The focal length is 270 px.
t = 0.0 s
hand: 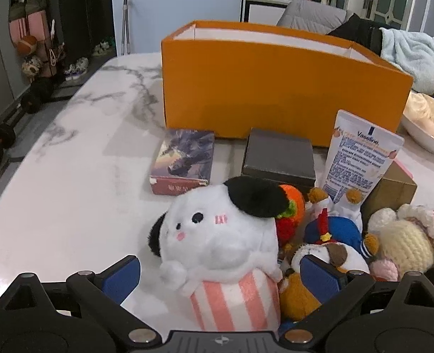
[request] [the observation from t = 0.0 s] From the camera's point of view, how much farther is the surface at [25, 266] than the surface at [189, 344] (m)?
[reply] 0.127m
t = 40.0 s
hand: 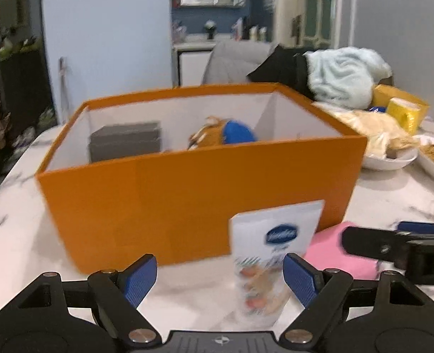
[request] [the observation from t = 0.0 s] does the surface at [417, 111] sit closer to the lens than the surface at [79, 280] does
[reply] no
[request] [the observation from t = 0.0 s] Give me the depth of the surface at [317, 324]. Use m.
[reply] 0.060m
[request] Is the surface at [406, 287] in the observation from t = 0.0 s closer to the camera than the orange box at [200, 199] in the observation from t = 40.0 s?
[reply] yes
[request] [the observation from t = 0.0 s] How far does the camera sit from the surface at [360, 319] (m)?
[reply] 0.057m
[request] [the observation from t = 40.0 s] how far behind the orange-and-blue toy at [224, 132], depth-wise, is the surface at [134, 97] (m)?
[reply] 0.081m
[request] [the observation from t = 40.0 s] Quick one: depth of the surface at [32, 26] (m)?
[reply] 2.139m
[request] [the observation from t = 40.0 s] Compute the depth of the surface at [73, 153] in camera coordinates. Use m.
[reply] 0.240m
